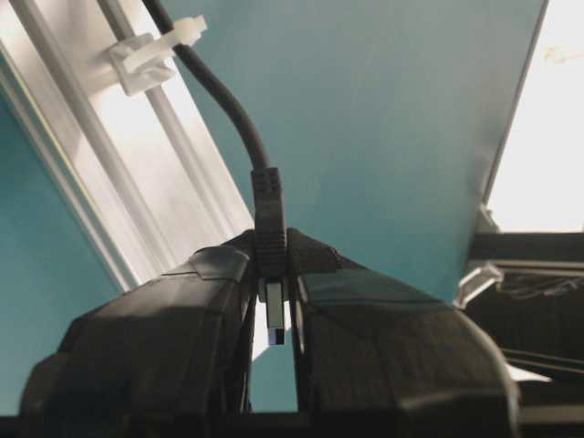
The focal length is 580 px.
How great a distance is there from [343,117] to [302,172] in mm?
43

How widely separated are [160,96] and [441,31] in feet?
0.721

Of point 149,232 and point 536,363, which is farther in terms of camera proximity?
point 536,363

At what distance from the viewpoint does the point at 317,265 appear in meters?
0.125

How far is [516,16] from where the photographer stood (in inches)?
16.74

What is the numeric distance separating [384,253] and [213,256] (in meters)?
0.226

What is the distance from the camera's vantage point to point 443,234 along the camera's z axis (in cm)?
36.9

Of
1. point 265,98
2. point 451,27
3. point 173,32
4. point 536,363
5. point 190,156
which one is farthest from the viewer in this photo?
point 451,27

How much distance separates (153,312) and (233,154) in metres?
0.193

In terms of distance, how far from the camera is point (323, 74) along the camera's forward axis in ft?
1.024

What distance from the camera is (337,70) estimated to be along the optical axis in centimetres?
31.8

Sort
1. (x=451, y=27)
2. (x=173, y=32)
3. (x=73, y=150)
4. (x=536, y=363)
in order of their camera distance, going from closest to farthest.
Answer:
1. (x=173, y=32)
2. (x=73, y=150)
3. (x=536, y=363)
4. (x=451, y=27)

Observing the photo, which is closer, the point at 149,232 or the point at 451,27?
the point at 149,232

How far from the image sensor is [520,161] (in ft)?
1.397

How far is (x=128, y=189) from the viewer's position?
0.220 m

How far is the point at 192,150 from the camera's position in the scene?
23.7 centimetres

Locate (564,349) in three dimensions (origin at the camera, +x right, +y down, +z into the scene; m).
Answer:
(0.159, 0.076, 0.326)

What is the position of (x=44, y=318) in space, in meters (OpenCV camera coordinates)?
(-0.093, 0.040, 0.226)

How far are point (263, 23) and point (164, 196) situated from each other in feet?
0.370

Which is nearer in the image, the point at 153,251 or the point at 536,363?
the point at 153,251

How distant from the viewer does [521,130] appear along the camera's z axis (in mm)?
428

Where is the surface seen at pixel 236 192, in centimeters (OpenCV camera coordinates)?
(-1.9, -1.0, 24.8)

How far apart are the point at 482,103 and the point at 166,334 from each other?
1.195ft
